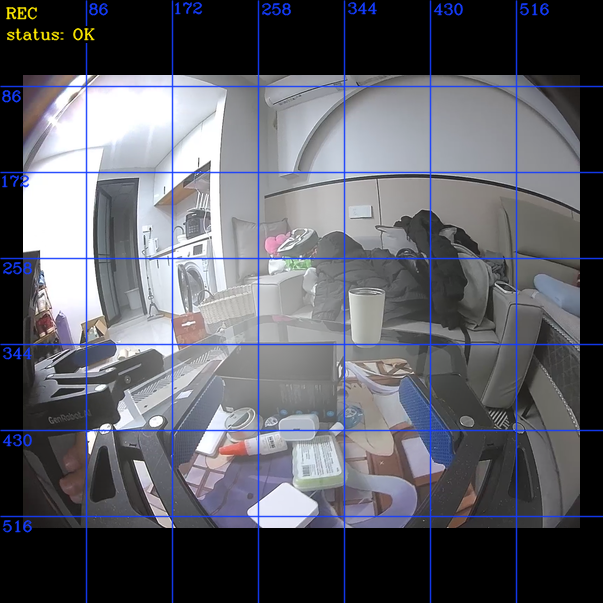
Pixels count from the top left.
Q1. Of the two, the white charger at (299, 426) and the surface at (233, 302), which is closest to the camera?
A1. the white charger at (299, 426)

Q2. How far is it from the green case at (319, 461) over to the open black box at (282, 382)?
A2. 0.110m

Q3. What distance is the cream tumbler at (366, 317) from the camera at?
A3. 0.460m

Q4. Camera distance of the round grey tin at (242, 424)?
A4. 0.238m

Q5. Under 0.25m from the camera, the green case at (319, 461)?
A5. yes

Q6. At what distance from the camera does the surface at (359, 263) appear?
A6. 1.126m

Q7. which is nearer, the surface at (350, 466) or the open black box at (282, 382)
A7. the surface at (350, 466)

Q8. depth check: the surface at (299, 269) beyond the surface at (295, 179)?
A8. no

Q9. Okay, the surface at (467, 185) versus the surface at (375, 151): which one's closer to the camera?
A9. the surface at (467, 185)

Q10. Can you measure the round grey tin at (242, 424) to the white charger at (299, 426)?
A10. 0.076m

